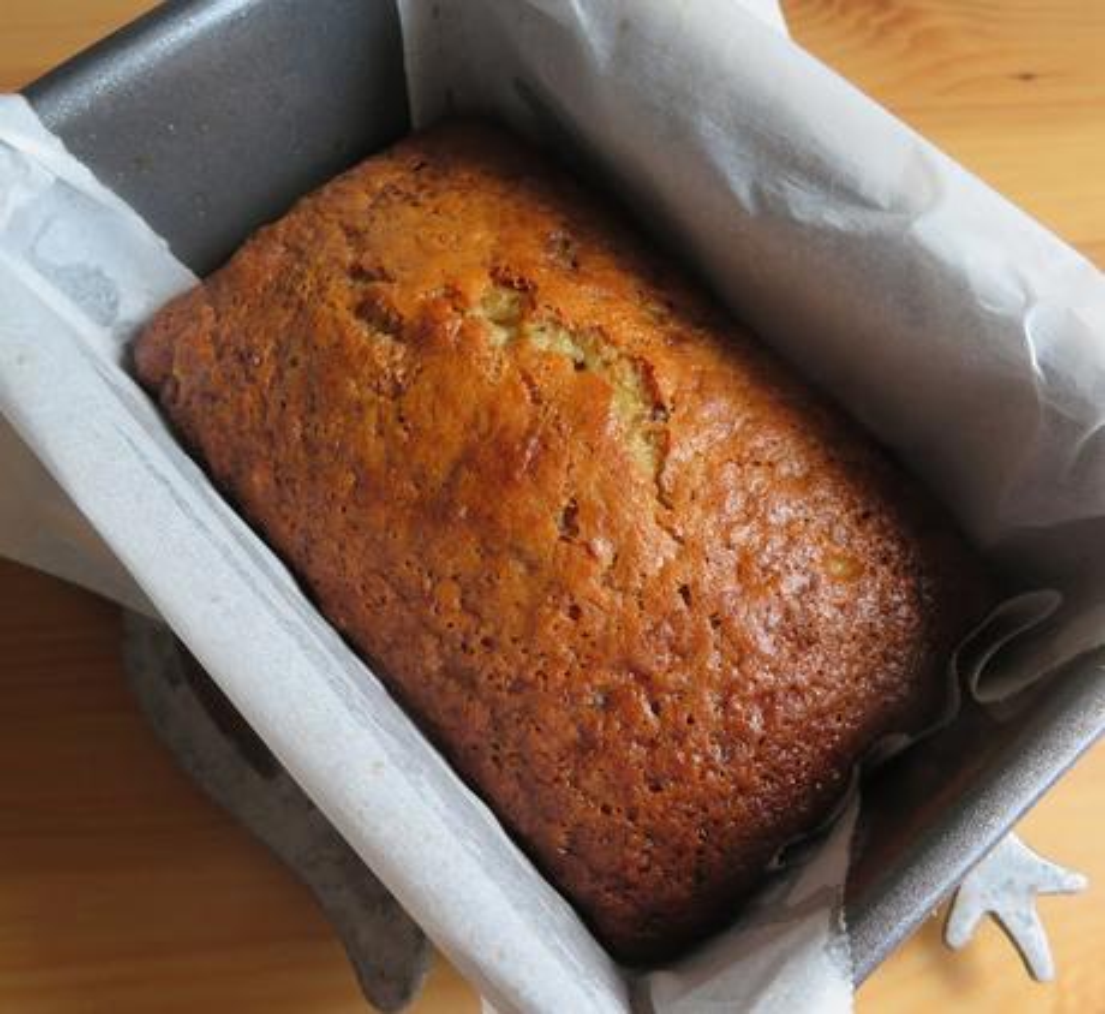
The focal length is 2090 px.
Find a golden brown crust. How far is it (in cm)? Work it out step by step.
Location: (570, 522)
Edge pixels: (282, 227), (837, 789)
Span in pixels = √((837 - 282)² + (789 - 227)²) = 790 px
Actual span ≈ 18.0 cm
Distance from the camera = focal length × actual span / span in pixels = 2090 × 18.0 / 790 = 47.6 cm
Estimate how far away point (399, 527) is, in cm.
47.9
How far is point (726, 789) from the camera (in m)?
0.463
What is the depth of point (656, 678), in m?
0.462
